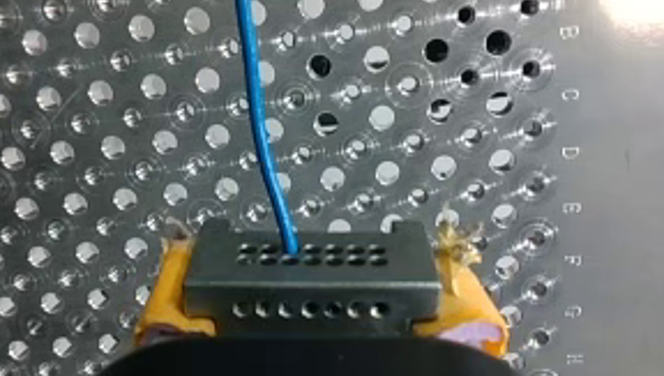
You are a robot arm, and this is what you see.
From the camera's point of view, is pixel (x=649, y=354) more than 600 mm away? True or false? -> False
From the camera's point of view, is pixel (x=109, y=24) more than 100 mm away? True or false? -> True
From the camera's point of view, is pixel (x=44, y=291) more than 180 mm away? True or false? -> True
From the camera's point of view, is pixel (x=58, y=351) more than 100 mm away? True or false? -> True
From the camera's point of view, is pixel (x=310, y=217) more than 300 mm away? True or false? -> False
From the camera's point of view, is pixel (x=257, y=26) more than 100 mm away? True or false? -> True
